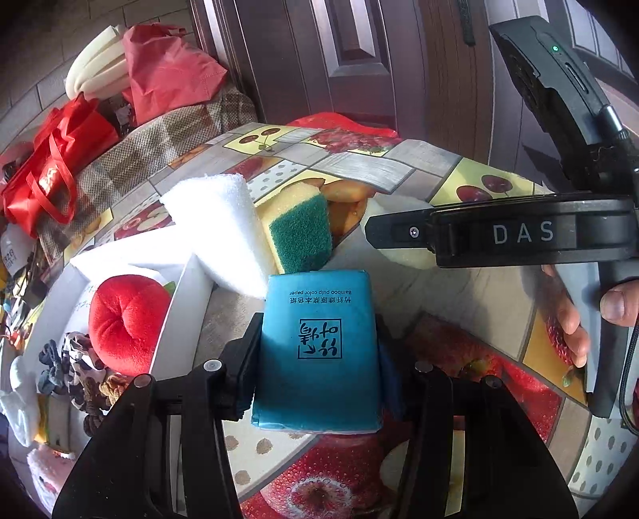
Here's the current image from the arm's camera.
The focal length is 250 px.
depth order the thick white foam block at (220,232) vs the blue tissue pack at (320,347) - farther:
thick white foam block
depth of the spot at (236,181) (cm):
12
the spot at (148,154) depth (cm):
49
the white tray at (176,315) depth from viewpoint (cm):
13
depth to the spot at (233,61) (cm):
54
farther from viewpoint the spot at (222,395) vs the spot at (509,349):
spot at (509,349)
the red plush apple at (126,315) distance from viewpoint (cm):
11
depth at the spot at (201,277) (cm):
17
